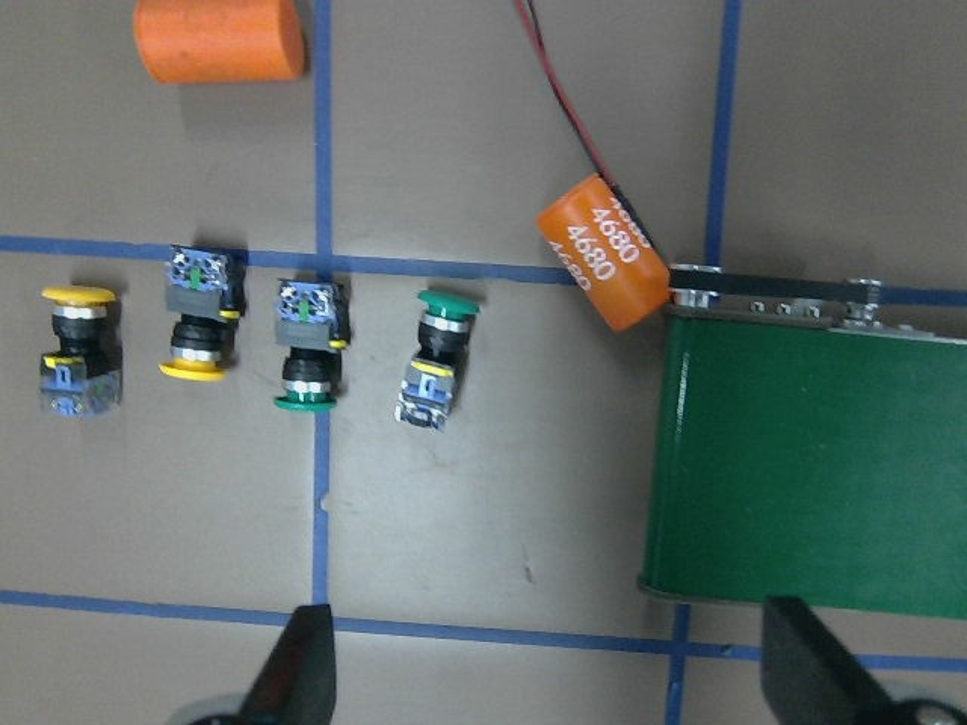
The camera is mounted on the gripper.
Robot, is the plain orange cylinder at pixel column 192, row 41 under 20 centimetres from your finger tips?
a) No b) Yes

a)

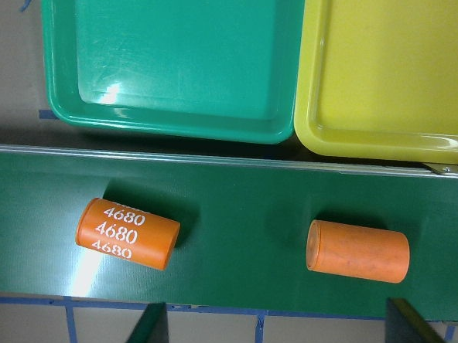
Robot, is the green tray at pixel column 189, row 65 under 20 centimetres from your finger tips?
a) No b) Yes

a)

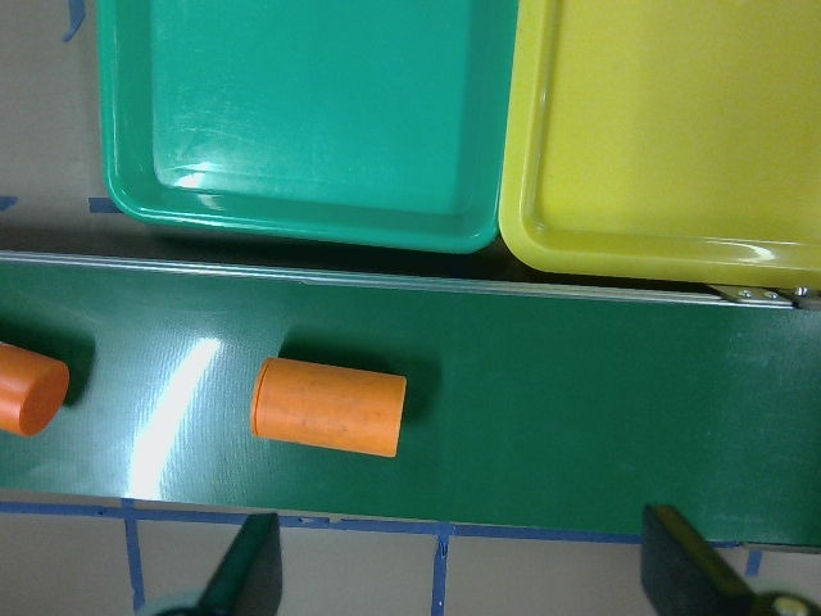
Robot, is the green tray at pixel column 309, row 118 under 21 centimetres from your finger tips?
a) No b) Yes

a)

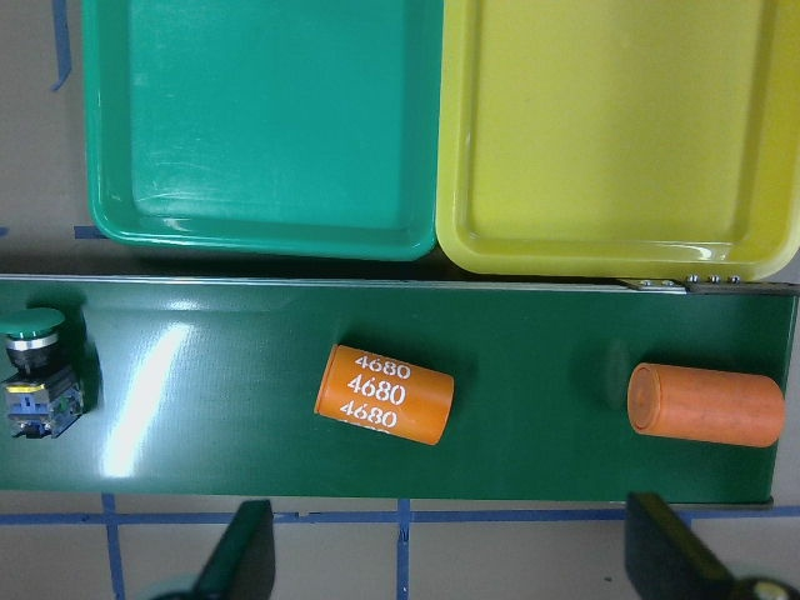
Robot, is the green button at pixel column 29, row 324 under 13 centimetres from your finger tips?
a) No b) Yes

a)

